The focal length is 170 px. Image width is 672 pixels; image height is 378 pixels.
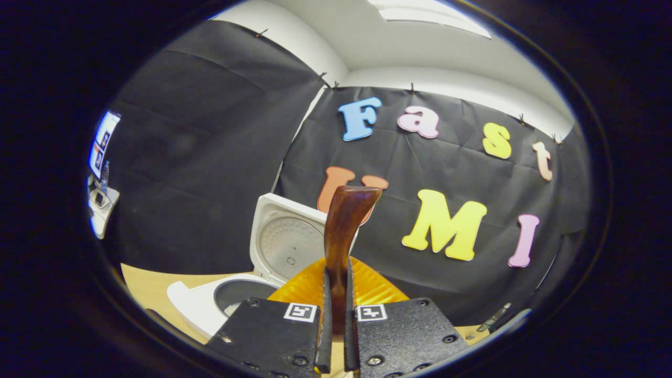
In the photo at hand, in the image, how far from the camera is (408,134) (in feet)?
2.556

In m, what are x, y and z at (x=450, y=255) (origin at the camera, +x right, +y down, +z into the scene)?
(0.496, 0.317, 0.564)

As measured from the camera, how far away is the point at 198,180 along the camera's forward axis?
2.142 feet

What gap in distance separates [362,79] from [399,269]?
1.947 m

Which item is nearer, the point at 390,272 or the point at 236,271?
the point at 390,272

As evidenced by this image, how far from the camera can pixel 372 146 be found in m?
0.817

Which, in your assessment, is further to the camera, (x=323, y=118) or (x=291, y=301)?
(x=323, y=118)

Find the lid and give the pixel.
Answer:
(286, 241)

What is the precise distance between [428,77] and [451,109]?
701mm

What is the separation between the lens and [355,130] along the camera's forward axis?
0.857m

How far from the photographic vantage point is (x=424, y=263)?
597mm

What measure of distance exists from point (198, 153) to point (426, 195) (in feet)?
3.759

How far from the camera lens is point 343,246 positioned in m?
0.108

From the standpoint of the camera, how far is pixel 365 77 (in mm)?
1412

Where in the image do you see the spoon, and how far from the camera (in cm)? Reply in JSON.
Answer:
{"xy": [344, 226], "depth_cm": 10.3}

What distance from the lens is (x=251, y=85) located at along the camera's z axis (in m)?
0.723

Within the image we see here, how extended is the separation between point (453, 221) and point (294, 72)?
140.8 cm

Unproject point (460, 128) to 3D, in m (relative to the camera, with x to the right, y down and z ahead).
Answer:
(0.692, -0.405, 0.690)

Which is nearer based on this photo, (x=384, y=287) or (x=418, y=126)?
(x=384, y=287)
